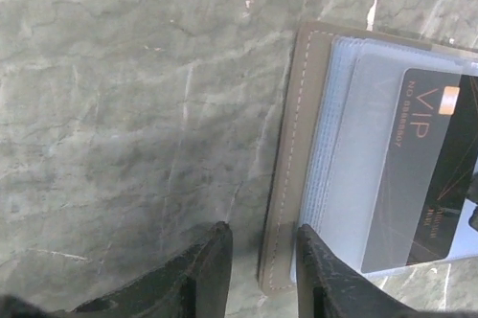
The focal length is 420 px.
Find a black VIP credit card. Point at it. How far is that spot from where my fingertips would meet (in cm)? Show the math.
Where the fingertips would meet: pixel (261, 229), depth ≈ 14.9 cm
Black VIP credit card: pixel (444, 99), depth ≈ 16.4 cm
Ahead = object depth - fingertip depth = 16.4 - 14.9 = 1.5 cm
Right of the fingertips ≈ 7.2 cm
Down from the fingertips ≈ -5.0 cm
Distance = √(ahead² + right² + down²) = √(1.5² + 7.2² + (-5.0)²) = 8.9 cm
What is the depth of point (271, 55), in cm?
13.7
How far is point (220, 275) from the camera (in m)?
0.123
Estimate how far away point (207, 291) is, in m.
0.101
